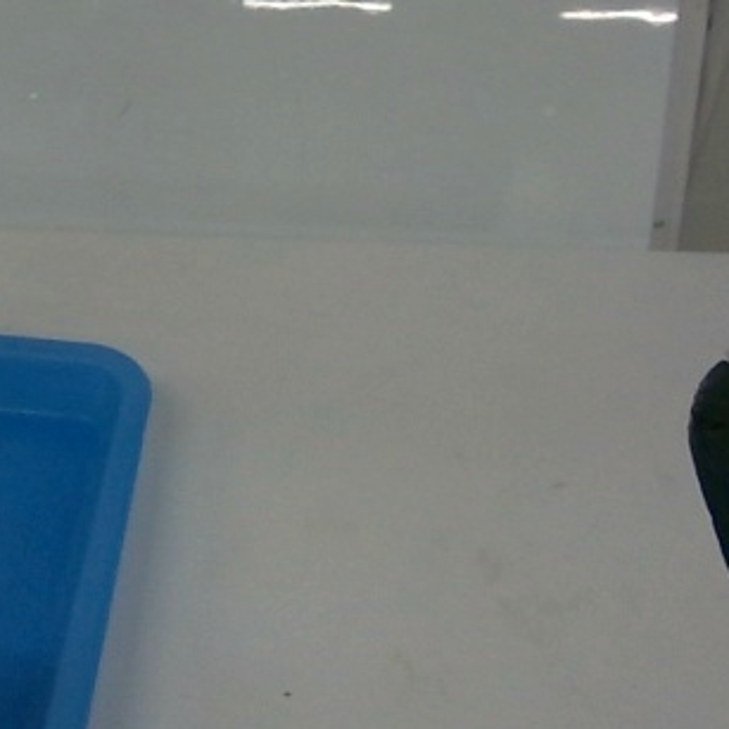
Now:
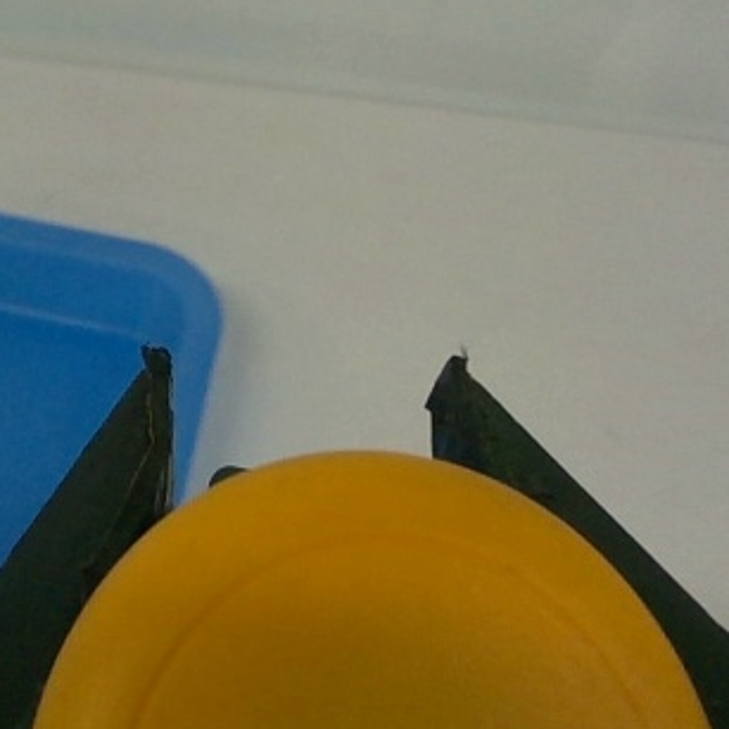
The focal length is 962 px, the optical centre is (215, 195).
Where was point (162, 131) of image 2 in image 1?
[96, 272]
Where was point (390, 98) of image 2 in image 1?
[279, 236]
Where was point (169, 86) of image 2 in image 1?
[100, 239]
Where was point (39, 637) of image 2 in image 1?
on the gripper
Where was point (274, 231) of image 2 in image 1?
[191, 337]
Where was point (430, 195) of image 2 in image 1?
[313, 302]
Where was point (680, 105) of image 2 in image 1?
[505, 221]
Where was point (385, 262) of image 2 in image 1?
[280, 352]
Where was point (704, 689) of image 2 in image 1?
on the gripper
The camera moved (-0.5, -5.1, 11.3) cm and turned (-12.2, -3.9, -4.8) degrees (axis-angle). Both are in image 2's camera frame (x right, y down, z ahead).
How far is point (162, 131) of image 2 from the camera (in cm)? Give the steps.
Match in image 1: (96, 272)
Lens distortion: small
Corrected for the turn = (96, 272) rotated by (12.2, 3.9, 4.8) degrees = (164, 59)
Parallax in y = 59 - 131 = -72 px
Pixels from centre = 59 - 195 = -136 px
Depth = (focal length * move down - pixels from centre * move ahead) / parallax = (962 * (-5.1) - (-136) * 11.3) / (-72) = (-4906.2 - (-1536.8)) / (-72) = -3369.4 / (-72) = 46.8 cm
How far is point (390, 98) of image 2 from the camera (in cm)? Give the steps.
Match in image 1: (279, 236)
Lens distortion: small
Corrected for the turn = (279, 236) rotated by (12.2, 3.9, 4.8) degrees = (352, 37)
Parallax in y = 37 - 98 = -61 px
Pixels from centre = 37 - 195 = -158 px
Depth = (focal length * move down - pixels from centre * move ahead) / parallax = (962 * (-5.1) - (-158) * 11.3) / (-61) = (-4906.2 - (-1785.4)) / (-61) = -3120.8 / (-61) = 51.2 cm
